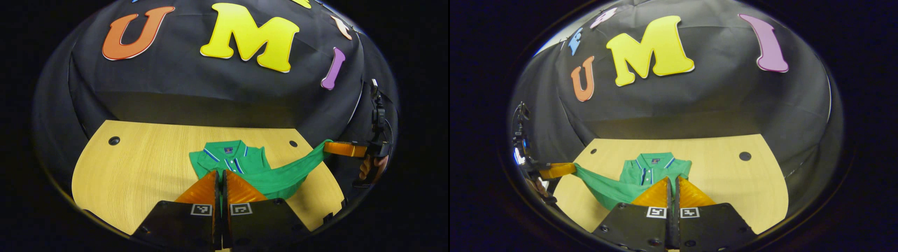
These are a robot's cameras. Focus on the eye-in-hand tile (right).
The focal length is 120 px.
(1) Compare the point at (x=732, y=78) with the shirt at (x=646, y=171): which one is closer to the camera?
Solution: The point at (x=732, y=78)
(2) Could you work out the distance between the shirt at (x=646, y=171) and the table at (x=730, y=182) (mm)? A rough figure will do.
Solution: ~320 millimetres
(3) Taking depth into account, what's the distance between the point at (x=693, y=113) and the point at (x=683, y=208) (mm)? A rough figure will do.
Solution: ~397 millimetres
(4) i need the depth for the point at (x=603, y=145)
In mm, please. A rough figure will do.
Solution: ~616 millimetres
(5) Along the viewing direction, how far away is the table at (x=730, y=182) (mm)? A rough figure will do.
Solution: ~305 millimetres
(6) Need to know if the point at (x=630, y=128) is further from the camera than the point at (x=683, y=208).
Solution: Yes
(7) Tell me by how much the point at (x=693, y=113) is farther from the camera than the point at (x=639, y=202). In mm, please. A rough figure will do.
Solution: ~356 millimetres
